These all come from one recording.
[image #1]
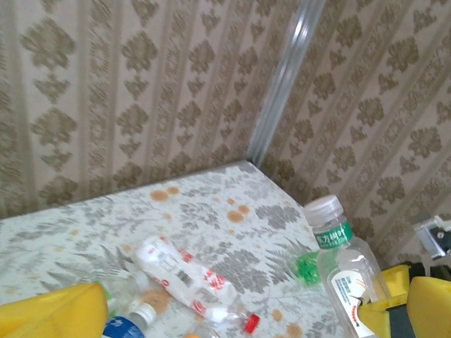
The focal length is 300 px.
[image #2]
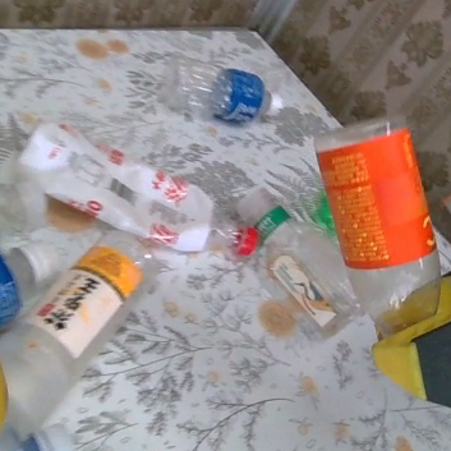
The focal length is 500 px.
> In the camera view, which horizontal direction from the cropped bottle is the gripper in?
Right.
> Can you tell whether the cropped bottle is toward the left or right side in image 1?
Right.
